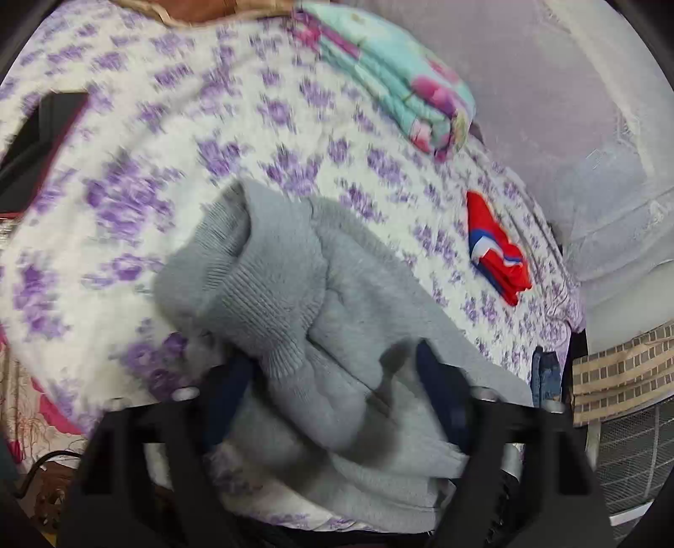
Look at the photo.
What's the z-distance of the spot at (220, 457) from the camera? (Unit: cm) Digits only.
12.2
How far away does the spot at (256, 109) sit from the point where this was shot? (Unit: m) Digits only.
0.225
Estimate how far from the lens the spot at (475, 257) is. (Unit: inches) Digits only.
16.3
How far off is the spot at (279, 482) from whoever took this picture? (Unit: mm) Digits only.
135
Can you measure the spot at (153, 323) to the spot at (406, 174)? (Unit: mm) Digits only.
355
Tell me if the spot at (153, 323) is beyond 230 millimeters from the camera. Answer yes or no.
No
